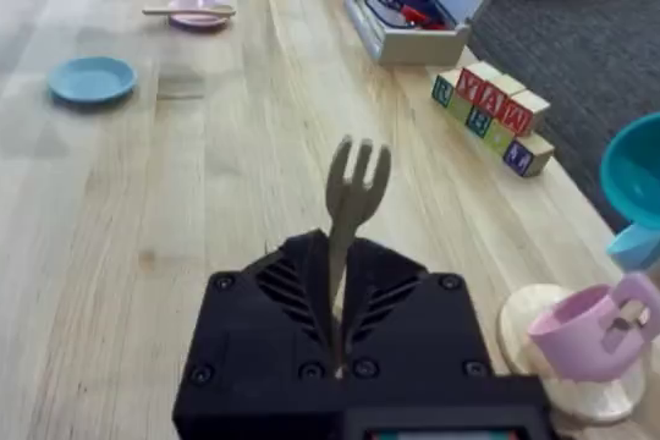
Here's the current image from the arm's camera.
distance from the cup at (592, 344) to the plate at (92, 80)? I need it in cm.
around 47.7 centimeters
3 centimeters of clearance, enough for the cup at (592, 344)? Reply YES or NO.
NO
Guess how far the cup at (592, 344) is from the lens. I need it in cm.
around 23.5 centimeters
